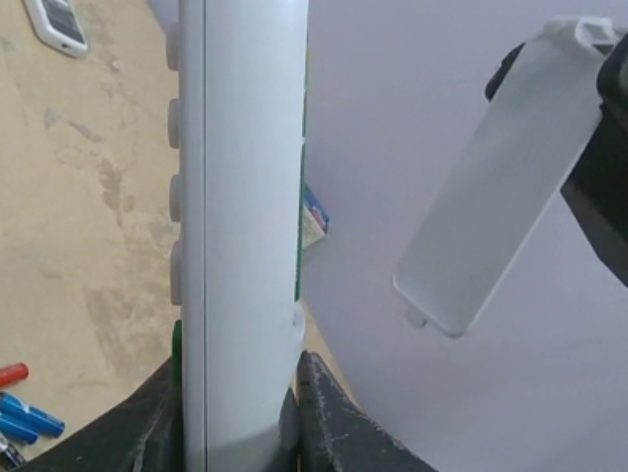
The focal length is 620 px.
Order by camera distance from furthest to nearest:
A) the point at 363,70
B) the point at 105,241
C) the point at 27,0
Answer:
the point at 363,70 → the point at 27,0 → the point at 105,241

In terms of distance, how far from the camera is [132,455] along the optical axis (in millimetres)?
82

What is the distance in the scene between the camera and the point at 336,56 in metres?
0.817

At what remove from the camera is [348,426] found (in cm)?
9.7

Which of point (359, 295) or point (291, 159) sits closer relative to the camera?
point (291, 159)

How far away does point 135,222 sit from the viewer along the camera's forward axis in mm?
540

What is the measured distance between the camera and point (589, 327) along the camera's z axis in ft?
2.405

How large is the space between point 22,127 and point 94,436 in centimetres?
44.0

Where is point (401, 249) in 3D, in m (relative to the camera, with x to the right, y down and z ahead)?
(0.110, 0.018, 0.797)

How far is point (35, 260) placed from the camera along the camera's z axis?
1.340 ft

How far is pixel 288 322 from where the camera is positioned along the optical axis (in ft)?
0.320

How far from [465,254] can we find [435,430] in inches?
28.78

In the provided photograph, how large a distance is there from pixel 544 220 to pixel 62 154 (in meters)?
0.543

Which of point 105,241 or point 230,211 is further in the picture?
point 105,241

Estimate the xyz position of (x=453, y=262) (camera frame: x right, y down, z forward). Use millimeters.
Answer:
(26, 5, 116)

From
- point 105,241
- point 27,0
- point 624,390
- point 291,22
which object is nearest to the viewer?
point 291,22

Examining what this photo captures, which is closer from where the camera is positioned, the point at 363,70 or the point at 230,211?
the point at 230,211

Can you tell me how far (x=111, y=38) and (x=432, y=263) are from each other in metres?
0.662

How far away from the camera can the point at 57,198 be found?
1.517 ft

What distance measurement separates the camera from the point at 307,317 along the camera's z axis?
0.791m

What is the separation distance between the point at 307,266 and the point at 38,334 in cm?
48.6

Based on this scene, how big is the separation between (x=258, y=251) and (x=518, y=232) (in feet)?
0.155

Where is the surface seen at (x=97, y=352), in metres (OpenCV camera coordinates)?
(-0.149, 0.080, 0.414)
